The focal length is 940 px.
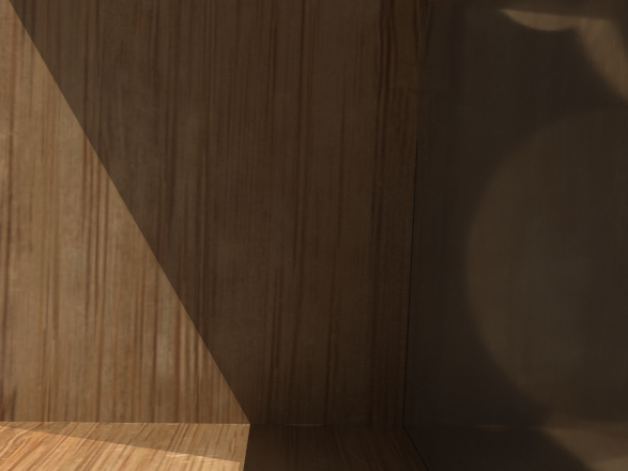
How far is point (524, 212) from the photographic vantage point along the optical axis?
332 mm

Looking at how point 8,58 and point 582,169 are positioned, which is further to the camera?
point 8,58

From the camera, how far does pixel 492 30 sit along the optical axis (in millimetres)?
402

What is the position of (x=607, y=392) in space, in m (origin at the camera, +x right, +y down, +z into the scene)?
(0.08, 0.04, 0.24)

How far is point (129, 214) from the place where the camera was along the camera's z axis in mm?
620

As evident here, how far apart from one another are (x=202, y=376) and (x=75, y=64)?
0.69ft

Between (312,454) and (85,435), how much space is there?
5.5 inches

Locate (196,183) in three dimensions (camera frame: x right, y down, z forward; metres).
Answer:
(-0.07, -0.03, 0.62)

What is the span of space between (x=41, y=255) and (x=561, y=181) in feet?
1.35

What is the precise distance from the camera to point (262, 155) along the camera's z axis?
622 mm

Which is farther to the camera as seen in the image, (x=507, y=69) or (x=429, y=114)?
(x=429, y=114)

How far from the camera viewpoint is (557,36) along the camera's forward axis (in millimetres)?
300

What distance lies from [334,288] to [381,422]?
95 millimetres

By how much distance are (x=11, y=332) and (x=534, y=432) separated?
406mm

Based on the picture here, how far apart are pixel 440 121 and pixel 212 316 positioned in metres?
0.20

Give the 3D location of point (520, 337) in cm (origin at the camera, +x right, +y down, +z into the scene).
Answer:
(7, 4, 33)

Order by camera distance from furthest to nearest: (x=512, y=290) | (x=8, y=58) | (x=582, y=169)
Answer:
(x=8, y=58) > (x=512, y=290) > (x=582, y=169)

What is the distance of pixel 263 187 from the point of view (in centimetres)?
62

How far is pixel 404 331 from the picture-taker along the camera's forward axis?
63 centimetres

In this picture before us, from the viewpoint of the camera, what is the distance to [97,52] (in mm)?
618

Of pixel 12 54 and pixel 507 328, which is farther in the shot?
pixel 12 54

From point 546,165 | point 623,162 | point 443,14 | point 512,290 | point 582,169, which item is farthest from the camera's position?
point 443,14

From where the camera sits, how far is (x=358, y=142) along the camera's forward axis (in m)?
0.62
